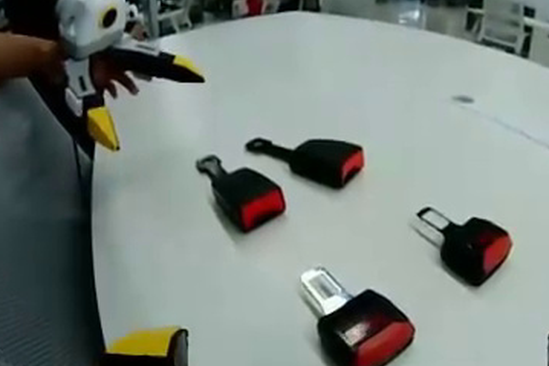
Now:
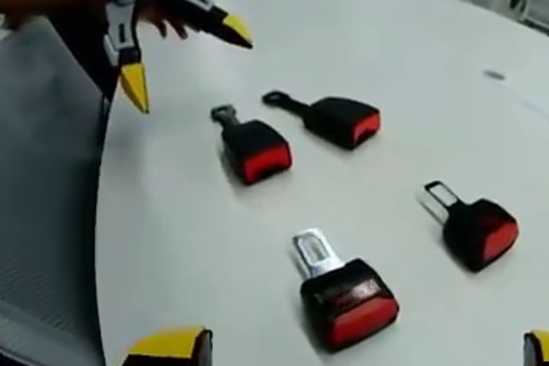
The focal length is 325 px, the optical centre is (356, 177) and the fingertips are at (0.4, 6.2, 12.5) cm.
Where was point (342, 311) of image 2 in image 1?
[362, 340]
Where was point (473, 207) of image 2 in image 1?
[465, 227]
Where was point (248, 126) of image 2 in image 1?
[238, 174]
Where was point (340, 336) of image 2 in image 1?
[363, 364]
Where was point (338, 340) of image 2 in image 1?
out of view
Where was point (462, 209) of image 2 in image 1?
[455, 230]
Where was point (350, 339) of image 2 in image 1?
out of view
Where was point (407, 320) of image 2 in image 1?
[423, 341]
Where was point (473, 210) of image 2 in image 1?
[466, 230]
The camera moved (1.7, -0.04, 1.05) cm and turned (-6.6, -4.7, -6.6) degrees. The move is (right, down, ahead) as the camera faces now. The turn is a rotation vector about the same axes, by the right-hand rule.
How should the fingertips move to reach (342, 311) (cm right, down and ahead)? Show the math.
In image 1: (362, 340)
Lens distortion: large, but it has little effect on this depth
Corrected for the turn = (362, 340) rotated by (6.6, 4.7, 6.6) degrees = (372, 297)
Shift in x = 372 - 342 = 30 px
Pixels from centre = 372 - 356 = 16 px
Depth = (focal length × move right - pixels from centre × move ahead) / shift = (325 × 1.7 - 16 × 1.05) / 30 = (552.5 - 16.8) / 30 = 535.7 / 30 = 17.9 cm
Right of the camera ≈ -0.8 cm
Down from the camera ≈ 7.8 cm
From the fingertips = (right, down, depth) - fingertips = (-0.8, 7.8, 17.9) - (0.4, 6.2, 12.5) = (-1.2, 1.6, 5.4) cm
Between the fingers? no
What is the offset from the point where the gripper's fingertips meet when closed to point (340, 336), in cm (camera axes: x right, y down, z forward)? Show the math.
In image 1: (363, 364)
Lens distortion: large, but it has little effect on this depth
Corrected for the turn = (363, 364) rotated by (6.6, 4.7, 6.6) degrees = (370, 319)
Shift in x = 370 - 340 = 30 px
Pixels from centre = 370 - 356 = 14 px
Depth = (focal length × move right - pixels from centre × move ahead) / shift = (325 × 1.7 - 14 × 1.05) / 30 = (552.5 - 14.7) / 30 = 537.8 / 30 = 17.9 cm
Right of the camera ≈ -1.0 cm
Down from the camera ≈ 9.6 cm
From the fingertips = (right, down, depth) - fingertips = (-1.0, 9.6, 17.9) - (0.4, 6.2, 12.5) = (-1.4, 3.4, 5.4) cm
Between the fingers? no
